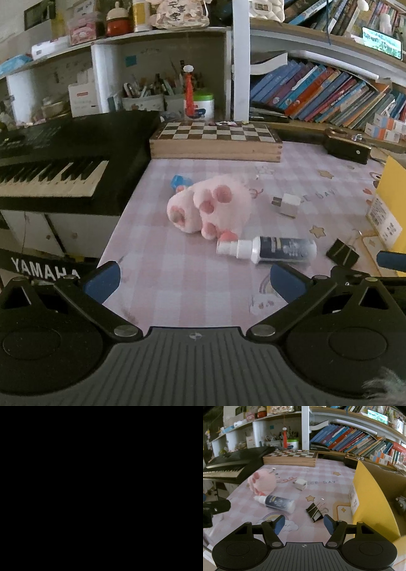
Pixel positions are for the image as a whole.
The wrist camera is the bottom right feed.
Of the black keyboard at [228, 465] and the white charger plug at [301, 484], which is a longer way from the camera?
black keyboard
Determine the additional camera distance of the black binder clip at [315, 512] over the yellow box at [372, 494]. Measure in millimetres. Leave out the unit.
79
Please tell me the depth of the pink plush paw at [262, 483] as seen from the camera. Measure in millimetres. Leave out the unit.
242
